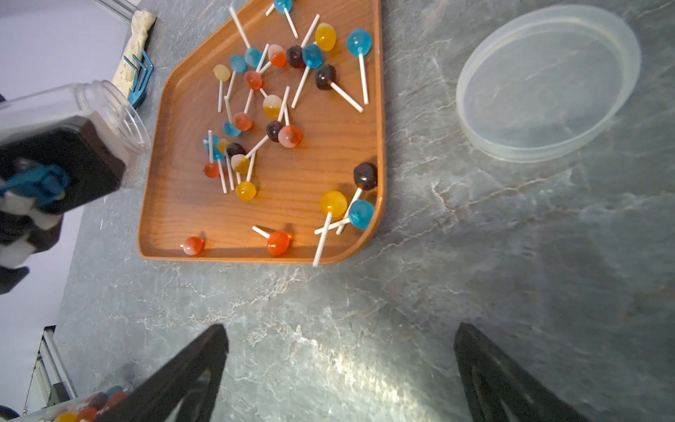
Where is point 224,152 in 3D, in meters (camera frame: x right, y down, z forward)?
(-0.098, -0.042, 0.202)

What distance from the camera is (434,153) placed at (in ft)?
0.39

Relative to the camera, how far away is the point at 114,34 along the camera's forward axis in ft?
1.92

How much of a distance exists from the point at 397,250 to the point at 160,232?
10.98 inches

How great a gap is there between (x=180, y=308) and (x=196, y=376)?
185 mm

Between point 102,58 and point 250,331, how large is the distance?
2.503 ft

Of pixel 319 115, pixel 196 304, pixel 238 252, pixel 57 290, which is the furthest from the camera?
pixel 57 290

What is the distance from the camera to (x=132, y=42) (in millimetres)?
487

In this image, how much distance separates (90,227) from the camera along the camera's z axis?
1.495 ft

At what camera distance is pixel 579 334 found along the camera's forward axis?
0.267 feet

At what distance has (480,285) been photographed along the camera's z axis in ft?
0.33

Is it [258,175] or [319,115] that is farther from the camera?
[258,175]

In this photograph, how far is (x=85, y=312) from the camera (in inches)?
15.08

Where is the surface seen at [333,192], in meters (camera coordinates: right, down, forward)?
(-0.003, -0.007, 0.135)

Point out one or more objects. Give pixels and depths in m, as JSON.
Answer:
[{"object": "tray", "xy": [182, 211], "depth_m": 0.250}, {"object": "lid", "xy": [548, 84], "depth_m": 0.098}, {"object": "table", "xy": [402, 292], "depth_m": 0.116}]

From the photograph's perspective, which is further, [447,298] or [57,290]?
[57,290]

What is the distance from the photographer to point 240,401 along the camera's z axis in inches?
6.40
